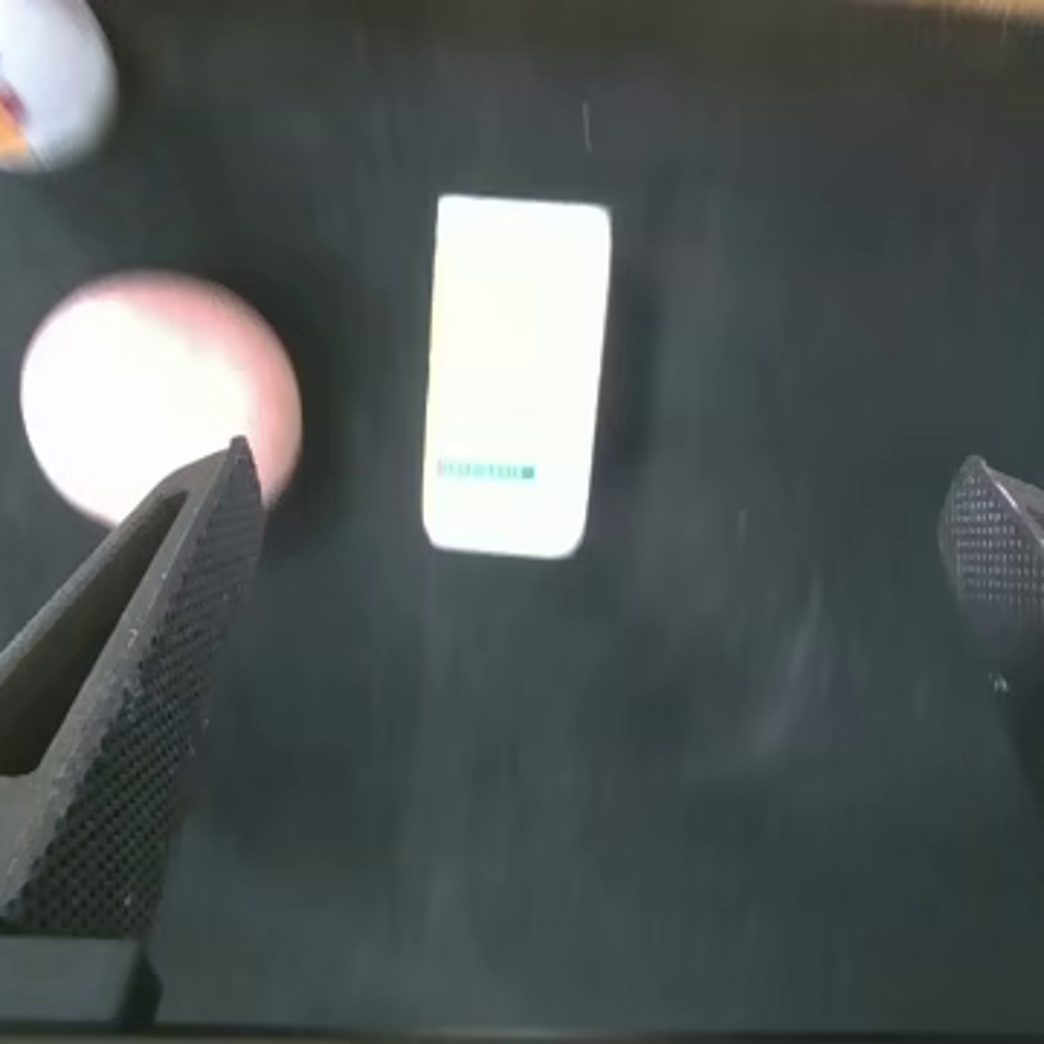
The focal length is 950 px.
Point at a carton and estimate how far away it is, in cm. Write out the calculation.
Location: (517, 372)
Edges: (502, 556), (526, 200)
Size in pixels = sqrt((526 - 502)^2 + (556 - 200)^2) = 357 px
True size ≈ 8.5 cm
Depth = focal length * true size / size in pixels = 950 * 8.5 / 357 = 22.6 cm
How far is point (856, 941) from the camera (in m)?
0.287
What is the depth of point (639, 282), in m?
0.257
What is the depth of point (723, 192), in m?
0.253
